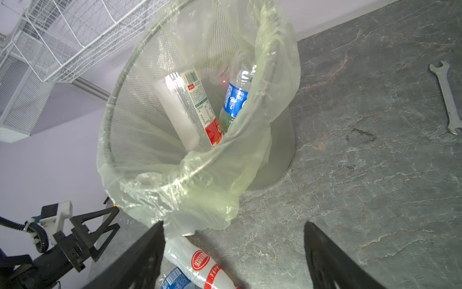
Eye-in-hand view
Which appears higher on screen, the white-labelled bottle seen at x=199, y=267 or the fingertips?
The fingertips

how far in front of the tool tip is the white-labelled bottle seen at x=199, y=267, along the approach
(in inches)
Approximately 5.2 inches

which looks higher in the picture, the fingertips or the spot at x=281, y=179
The spot at x=281, y=179

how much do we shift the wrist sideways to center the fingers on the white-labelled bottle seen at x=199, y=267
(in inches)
Left by 2.7 inches

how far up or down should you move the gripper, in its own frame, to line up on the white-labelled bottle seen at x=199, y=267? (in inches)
Down by 11.5 inches

